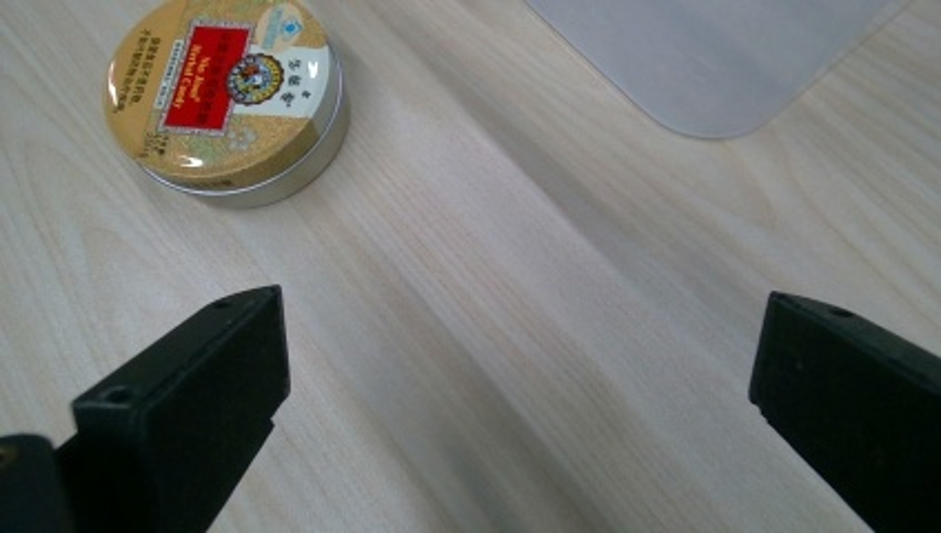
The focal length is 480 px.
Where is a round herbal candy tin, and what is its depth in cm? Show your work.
Location: (227, 112)
Endpoints: (105, 103), (345, 103)
Apparent size = 345 - 105 = 240 px
Physical size ≈ 7.1 cm
Depth = focal length * physical size / apparent size = 480 * 7.1 / 240 = 14.2 cm
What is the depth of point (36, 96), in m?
0.173
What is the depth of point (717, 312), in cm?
14.5
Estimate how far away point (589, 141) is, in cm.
16.2
